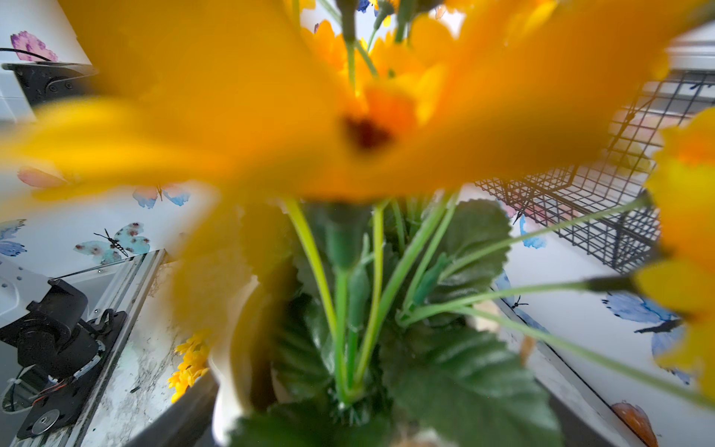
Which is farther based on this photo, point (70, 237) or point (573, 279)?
point (70, 237)

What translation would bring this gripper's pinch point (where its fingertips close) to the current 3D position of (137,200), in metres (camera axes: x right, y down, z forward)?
(-0.554, -0.101, 0.527)

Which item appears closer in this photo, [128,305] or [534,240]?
[534,240]

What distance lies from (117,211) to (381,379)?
32.10 inches

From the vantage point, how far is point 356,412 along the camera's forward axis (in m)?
0.066

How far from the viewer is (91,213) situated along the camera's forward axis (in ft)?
1.965

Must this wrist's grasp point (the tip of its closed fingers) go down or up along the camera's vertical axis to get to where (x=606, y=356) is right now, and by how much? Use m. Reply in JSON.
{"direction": "down", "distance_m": 0.129}

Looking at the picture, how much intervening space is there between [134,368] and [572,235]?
2.446ft

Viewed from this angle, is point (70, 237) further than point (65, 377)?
Yes

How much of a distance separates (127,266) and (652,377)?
1.026 meters

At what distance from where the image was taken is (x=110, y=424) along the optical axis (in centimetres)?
37.2

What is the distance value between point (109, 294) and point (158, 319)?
170 mm

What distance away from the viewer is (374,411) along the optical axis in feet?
0.217

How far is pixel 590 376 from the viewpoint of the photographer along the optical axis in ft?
1.250

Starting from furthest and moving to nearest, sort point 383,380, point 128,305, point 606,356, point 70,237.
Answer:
point 70,237, point 128,305, point 606,356, point 383,380

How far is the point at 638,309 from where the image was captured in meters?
0.316

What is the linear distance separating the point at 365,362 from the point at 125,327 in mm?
658

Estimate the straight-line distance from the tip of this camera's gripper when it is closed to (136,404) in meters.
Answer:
0.508

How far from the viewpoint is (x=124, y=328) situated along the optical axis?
500mm

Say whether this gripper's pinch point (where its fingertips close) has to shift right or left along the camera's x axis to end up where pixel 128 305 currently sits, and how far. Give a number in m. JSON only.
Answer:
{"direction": "left", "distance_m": 0.503}

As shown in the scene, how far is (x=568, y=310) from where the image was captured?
39.8cm

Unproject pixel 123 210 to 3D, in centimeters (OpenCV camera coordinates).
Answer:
(-58.7, -2.7, 62.0)

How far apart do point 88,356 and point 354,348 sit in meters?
0.614

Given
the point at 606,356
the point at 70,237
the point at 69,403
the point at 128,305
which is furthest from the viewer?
the point at 70,237

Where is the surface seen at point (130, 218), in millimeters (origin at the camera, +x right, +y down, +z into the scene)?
(-581, -10, 633)

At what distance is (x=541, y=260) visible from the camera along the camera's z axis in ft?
1.398

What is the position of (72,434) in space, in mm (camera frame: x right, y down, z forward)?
(-417, 288, 364)
